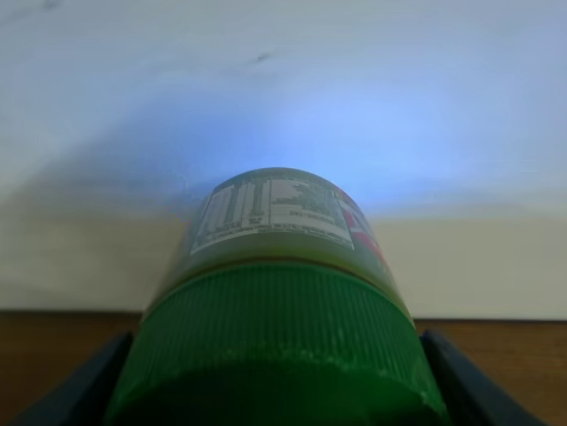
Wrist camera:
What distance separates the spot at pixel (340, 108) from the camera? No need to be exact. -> Roughly 16 cm.
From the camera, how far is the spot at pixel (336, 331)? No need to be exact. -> Roughly 6 cm.
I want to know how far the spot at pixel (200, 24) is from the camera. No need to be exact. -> Roughly 13 cm.
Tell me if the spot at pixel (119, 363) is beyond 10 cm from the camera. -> No.
